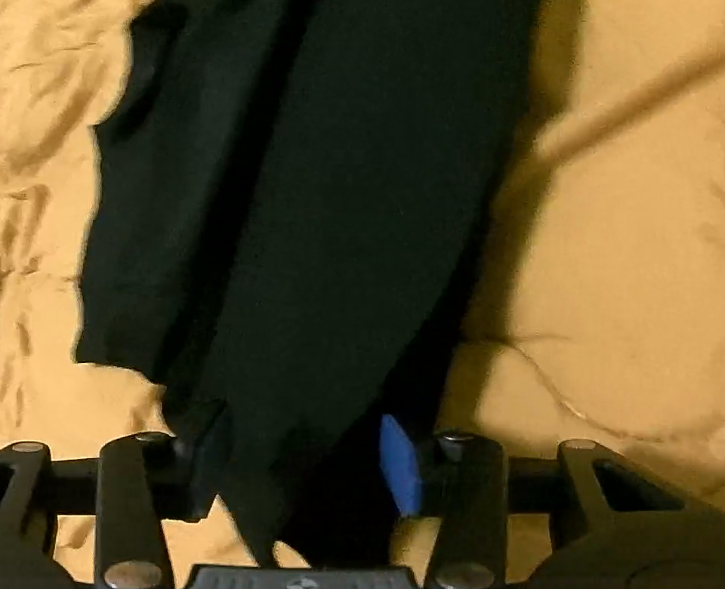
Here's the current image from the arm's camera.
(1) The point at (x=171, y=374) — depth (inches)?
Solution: About 11.9 in from the camera.
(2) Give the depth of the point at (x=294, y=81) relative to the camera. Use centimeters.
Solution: Roughly 27.5 cm from the viewpoint.
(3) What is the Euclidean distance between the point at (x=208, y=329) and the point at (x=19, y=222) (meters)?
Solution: Around 0.601 m.
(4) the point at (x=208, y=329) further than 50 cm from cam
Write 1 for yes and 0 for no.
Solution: 0
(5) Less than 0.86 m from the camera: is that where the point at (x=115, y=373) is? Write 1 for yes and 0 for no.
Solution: 1
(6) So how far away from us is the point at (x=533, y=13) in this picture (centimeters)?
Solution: The point at (x=533, y=13) sits about 15.2 cm away.
